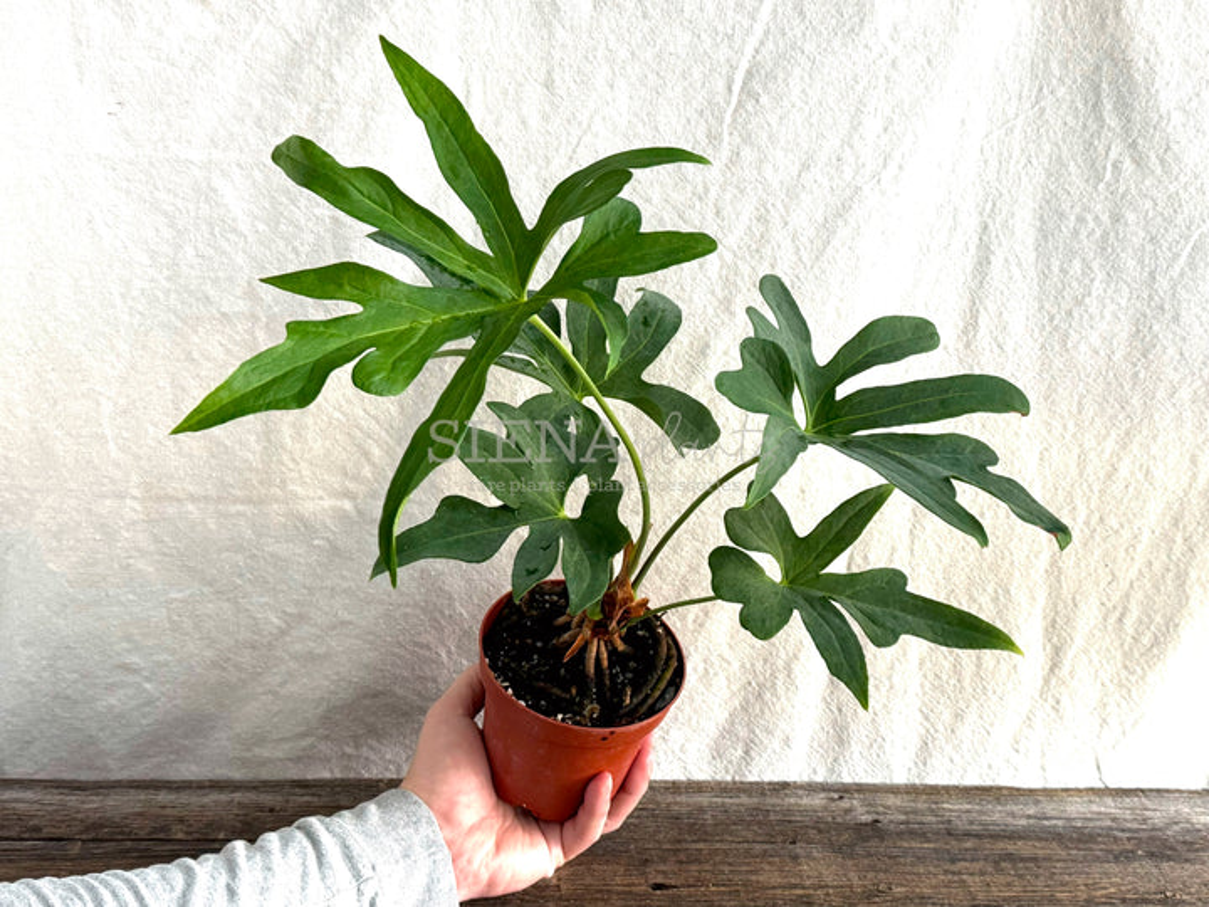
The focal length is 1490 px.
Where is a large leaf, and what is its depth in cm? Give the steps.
Location: (865, 410)
Edges: (741, 350), (1070, 534)
Size in pixels = √((1070 - 741)² + (534 - 350)²) = 377 px
Real size ≈ 16.8 cm
Distance from the camera = focal length · real size / size in pixels = 1490 · 16.8 / 377 = 66.4 cm
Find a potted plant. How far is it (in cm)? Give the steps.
Location: (578, 442)
Edges: (276, 160), (1015, 650)
Size in pixels = √((1015 - 276)² + (650 - 160)²) = 887 px
Real size ≈ 40.4 cm
Distance from the camera = focal length · real size / size in pixels = 1490 · 40.4 / 887 = 67.9 cm
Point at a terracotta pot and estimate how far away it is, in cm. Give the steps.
Location: (553, 746)
Edges: (484, 719), (625, 773)
Size in pixels = √((625 - 484)² + (773 - 719)²) = 151 px
Real size ≈ 7.4 cm
Distance from the camera = focal length · real size / size in pixels = 1490 · 7.4 / 151 = 73.0 cm
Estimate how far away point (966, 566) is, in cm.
86.0
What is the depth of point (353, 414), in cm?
80.1
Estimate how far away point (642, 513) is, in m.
0.817
